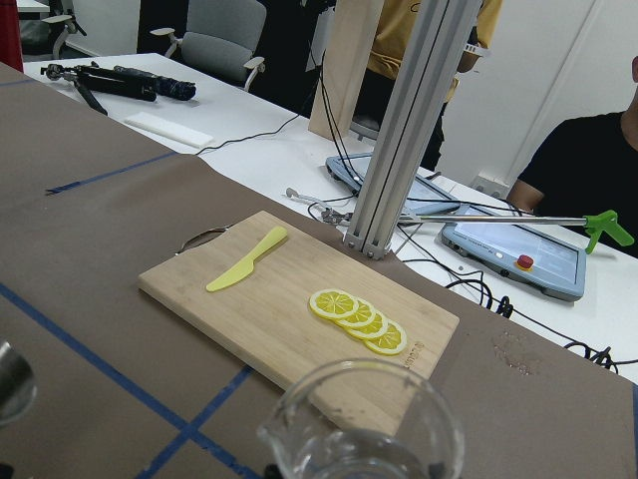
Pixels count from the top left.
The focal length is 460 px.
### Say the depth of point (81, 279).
52.9 centimetres.

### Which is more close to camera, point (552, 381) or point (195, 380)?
Point (195, 380).

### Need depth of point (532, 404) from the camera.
53.0 centimetres.

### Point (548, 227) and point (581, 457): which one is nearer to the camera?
Point (581, 457).

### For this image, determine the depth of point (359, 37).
122.0 centimetres.

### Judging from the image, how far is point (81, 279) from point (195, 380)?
19.3 centimetres.

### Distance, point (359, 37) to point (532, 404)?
100.9 centimetres.

